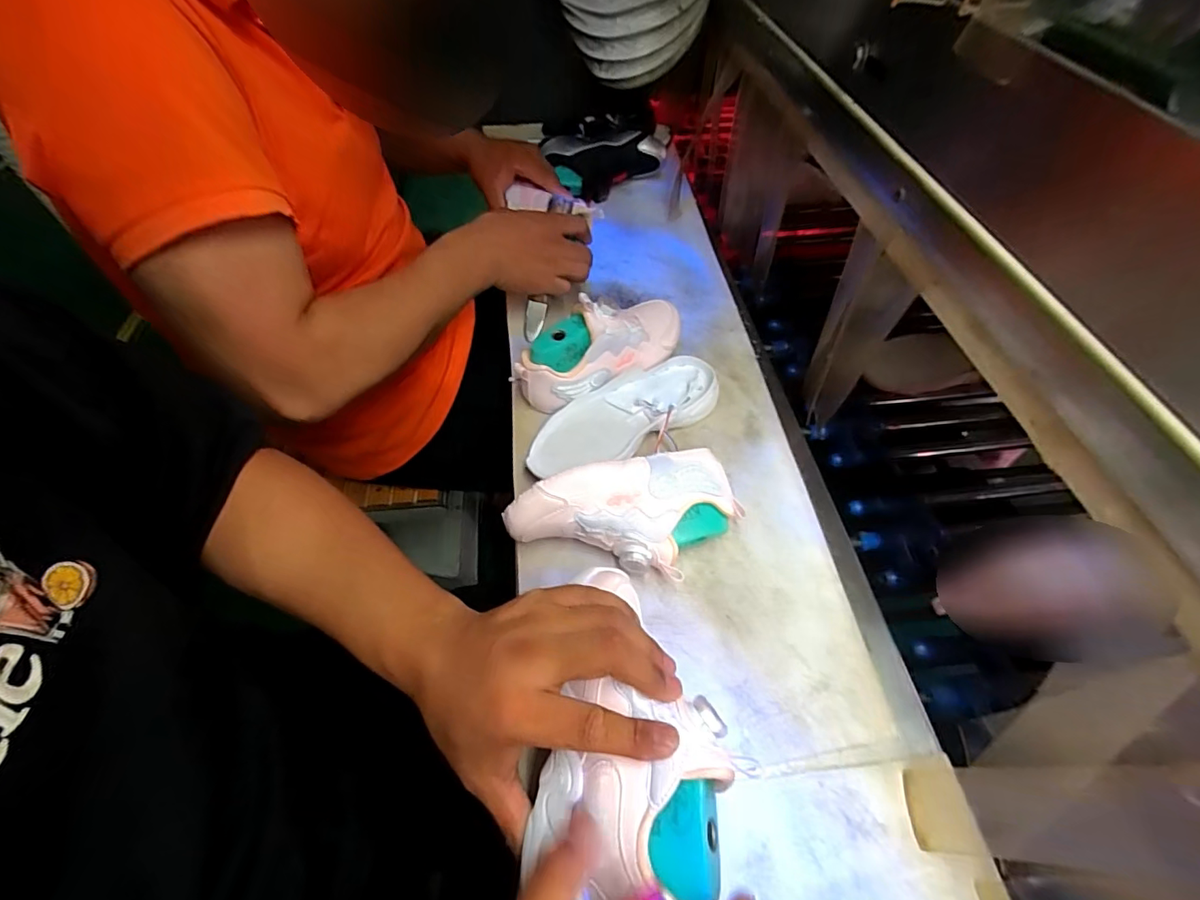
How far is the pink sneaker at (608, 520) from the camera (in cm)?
41.8
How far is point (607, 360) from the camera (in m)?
0.500
